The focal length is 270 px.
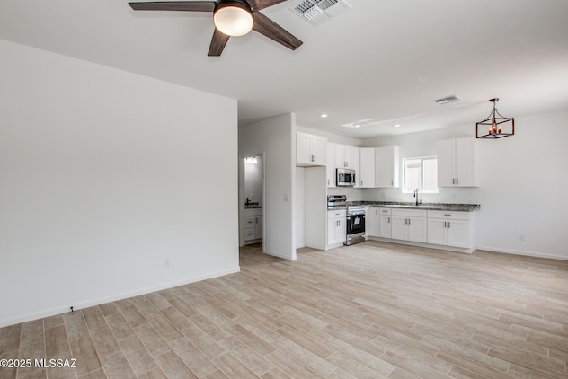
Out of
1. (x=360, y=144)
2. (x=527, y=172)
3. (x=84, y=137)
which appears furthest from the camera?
(x=360, y=144)

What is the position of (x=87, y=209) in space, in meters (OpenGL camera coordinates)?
(-2.25, -0.23, -3.16)

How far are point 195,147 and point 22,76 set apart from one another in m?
1.92

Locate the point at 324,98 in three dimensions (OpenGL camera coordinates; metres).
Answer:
(0.65, 1.45, -4.34)

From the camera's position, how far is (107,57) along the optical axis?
3051 mm

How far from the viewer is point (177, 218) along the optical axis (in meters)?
3.85

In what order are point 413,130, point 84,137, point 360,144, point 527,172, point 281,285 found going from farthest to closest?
point 360,144 > point 413,130 > point 527,172 > point 281,285 > point 84,137

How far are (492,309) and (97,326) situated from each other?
4.22m

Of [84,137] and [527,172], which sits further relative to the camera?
[527,172]

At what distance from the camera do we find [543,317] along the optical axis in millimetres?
2875

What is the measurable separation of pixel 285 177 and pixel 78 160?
3196 millimetres

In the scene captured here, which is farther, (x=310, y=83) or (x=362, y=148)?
(x=362, y=148)

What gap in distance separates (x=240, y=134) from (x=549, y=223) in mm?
6492

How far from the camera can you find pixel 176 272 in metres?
3.84

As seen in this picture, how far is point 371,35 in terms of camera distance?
2556 millimetres

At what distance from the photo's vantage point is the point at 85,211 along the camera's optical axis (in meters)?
3.15

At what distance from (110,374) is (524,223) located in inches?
277

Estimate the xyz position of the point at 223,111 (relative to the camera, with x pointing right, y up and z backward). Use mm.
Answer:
(-957, 1230, -4341)

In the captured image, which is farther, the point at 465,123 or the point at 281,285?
the point at 465,123

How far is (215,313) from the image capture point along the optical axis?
300cm

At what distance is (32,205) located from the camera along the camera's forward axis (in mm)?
2869

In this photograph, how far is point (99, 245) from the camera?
323cm

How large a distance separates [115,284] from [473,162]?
687 centimetres
